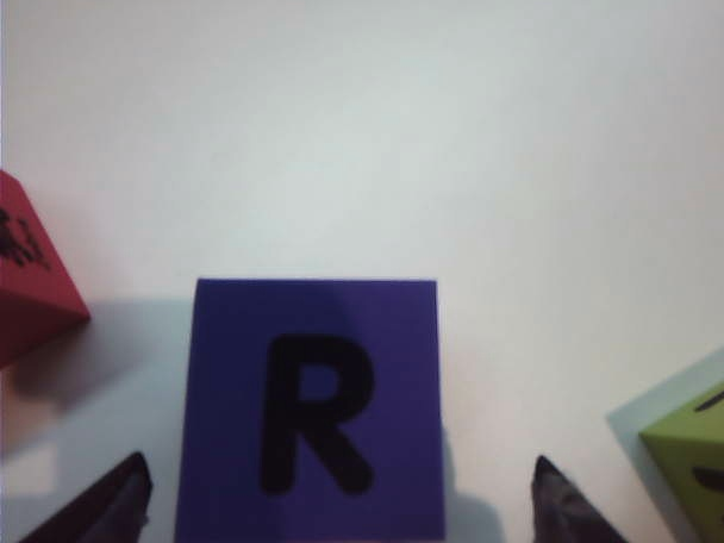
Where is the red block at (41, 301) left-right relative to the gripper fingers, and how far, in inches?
From here, 3 in left.
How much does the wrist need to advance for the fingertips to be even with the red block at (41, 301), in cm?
5 cm.
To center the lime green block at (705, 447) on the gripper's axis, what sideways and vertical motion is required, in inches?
It's 3 in right and 1 in down.
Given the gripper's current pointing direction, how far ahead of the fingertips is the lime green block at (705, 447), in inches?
About 1 in along the axis.
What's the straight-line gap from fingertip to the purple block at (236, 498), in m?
Approximately 0.02 m.
